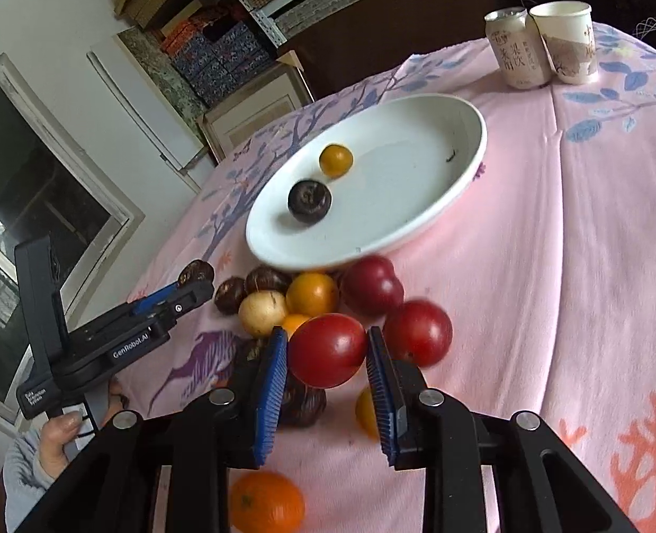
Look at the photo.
Operator: How far is point (308, 12) from me, looking through this camera?
(A) 96 centimetres
(B) 44 centimetres
Robot: (A) 96 centimetres
Operator: Which of point (250, 376) or point (377, 138) is the shorter distance from the camera?
(A) point (377, 138)
(B) point (250, 376)
Robot: (B) point (250, 376)
Operator: Does point (590, 291) appear closer to the camera than point (540, 93) in this picture?
(A) No
(B) Yes
Robot: (B) Yes
